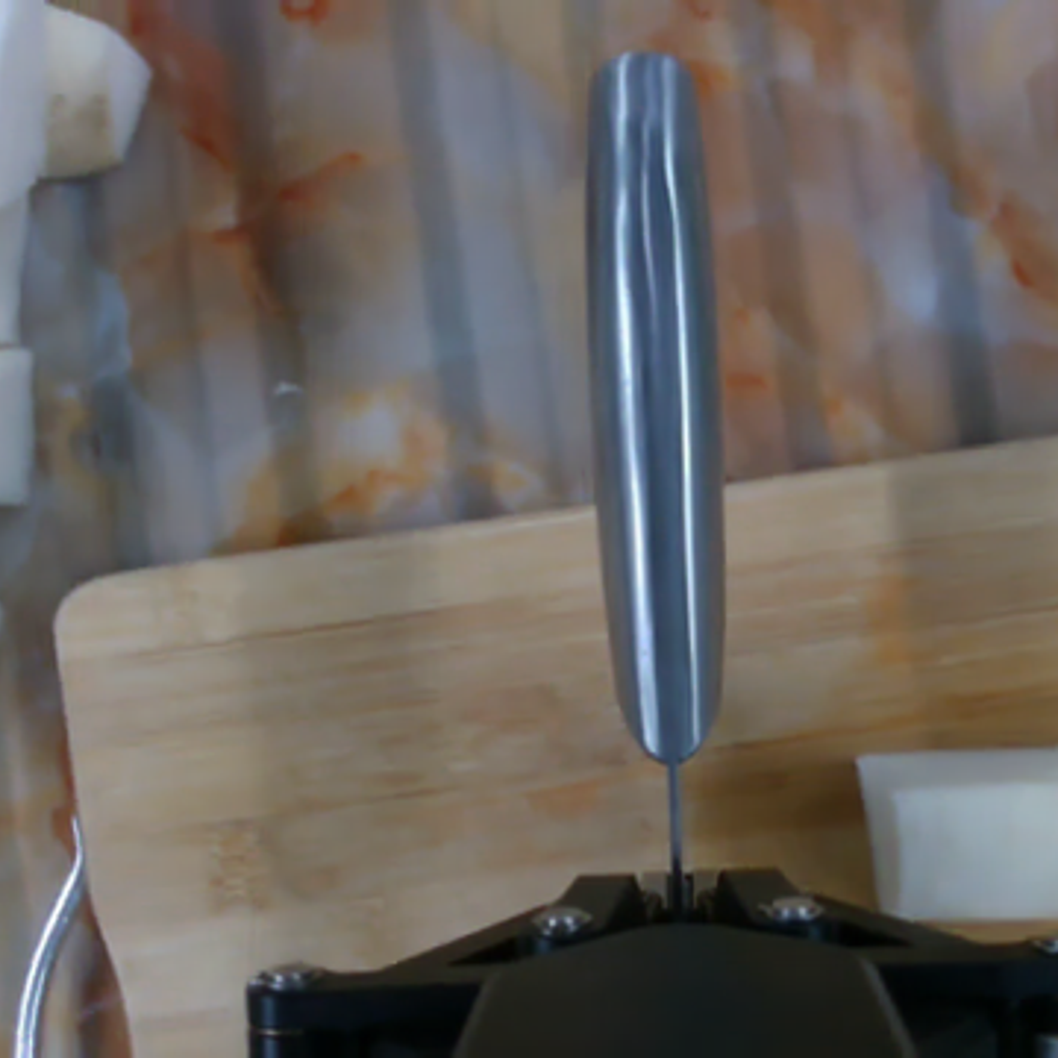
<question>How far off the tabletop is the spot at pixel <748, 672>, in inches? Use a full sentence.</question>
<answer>Relative to the tabletop, the height of the spot at pixel <748, 672> is 0.7in.</answer>
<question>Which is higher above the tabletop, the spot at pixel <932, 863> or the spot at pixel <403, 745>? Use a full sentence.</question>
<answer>Of the spot at pixel <932, 863> and the spot at pixel <403, 745>, the spot at pixel <932, 863> is higher.</answer>
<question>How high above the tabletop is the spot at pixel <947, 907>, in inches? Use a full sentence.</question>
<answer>The spot at pixel <947, 907> is 1.8in above the tabletop.</answer>
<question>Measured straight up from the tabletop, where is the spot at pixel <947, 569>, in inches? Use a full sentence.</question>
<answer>Measured up from the tabletop, the spot at pixel <947, 569> is at 0.7in.</answer>
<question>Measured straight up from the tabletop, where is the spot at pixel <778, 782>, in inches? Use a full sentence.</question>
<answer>The spot at pixel <778, 782> is 0.7in above the tabletop.</answer>
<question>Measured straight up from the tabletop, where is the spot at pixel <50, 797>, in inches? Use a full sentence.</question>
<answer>Relative to the tabletop, the height of the spot at pixel <50, 797> is 0.0in.</answer>
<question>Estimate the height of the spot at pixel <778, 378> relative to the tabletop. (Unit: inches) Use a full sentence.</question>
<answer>Measured up from the tabletop, the spot at pixel <778, 378> is at 0.0in.</answer>
